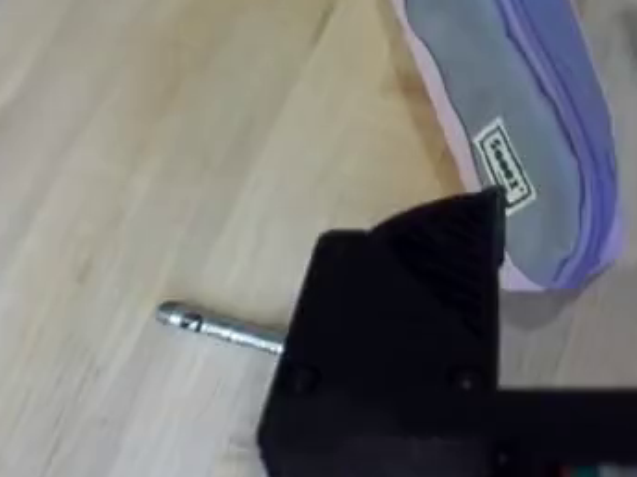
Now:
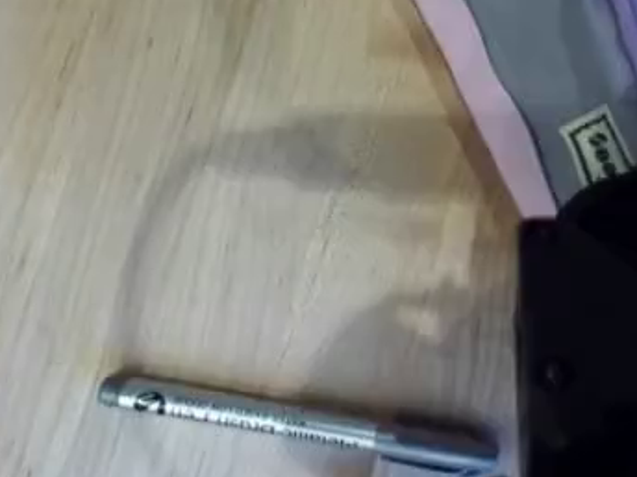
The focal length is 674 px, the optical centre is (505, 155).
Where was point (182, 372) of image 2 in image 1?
[218, 304]
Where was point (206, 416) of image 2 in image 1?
[229, 336]
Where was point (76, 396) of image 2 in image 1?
[141, 315]
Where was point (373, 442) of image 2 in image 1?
hidden
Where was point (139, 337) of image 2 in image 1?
[193, 279]
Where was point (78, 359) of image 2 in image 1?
[146, 290]
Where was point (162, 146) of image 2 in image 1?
[227, 146]
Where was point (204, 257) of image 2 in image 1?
[245, 225]
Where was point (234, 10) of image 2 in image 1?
[289, 58]
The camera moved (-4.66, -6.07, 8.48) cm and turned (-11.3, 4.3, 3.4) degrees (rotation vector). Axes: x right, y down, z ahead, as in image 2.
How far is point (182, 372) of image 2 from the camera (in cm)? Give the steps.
Match in image 1: (218, 304)
Lens distortion: small
Without the rotation = (218, 304) rotated by (11.3, -4.3, -3.4) degrees = (170, 190)
Disparity in y = 190 - 372 = -182 px
Pixels from centre = 190 - 155 = 35 px
Depth = (focal length * move down - pixels from centre * move ahead) / disparity = (674 * (-6.07) - 35 * 8.48) / (-182) = (-4091.18 - 296.8) / (-182) = -4387.98 / (-182) = 24.1 cm
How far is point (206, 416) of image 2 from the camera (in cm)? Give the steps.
Match in image 1: (229, 336)
Lens distortion: small
Without the rotation = (229, 336) rotated by (11.3, -4.3, -3.4) degrees = (186, 220)
Disparity in y = 220 - 416 = -196 px
Pixels from centre = 220 - 155 = 65 px
Depth = (focal length * move down - pixels from centre * move ahead) / disparity = (674 * (-6.07) - 65 * 8.48) / (-196) = (-4091.18 - 551.2) / (-196) = -4642.38 / (-196) = 23.7 cm
